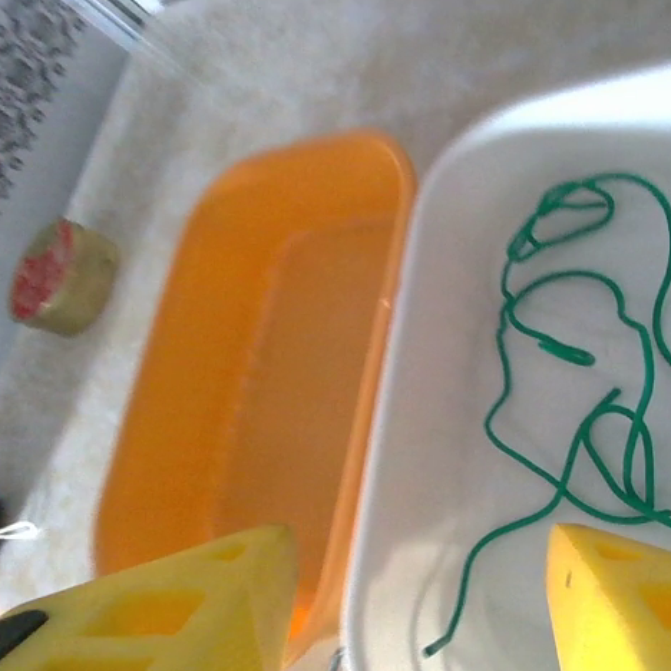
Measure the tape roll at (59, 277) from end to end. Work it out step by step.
True size ~ 9.3 cm
Edges: (43, 329), (86, 228)
Size in the image = sqrt((86 - 43)**2 + (329 - 228)**2) = 110 px
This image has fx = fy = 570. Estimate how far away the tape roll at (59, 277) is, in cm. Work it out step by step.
Depth = focal length * true size / size in the image = 570 * 9.3 / 110 = 48.2 cm
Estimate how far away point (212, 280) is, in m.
0.334
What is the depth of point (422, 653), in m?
0.212
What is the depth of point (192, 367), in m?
0.324
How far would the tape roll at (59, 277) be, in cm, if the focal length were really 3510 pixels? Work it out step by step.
Depth = focal length * true size / size in the image = 3510 * 9.3 / 110 = 296.8 cm
